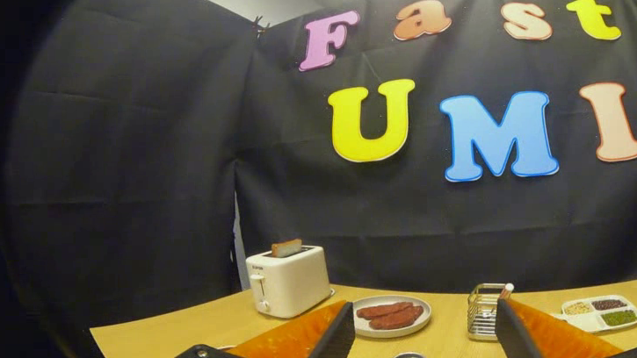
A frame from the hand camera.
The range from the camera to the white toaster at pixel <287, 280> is 24.0in.
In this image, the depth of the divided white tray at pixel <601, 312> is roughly 10.8in.
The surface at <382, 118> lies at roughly 35.0in from the camera.
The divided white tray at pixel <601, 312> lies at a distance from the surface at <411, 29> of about 44.9in.
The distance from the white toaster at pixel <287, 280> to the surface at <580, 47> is 45.1in.
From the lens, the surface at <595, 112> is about 19.8in away.
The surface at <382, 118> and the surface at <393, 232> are 16.3in apart.
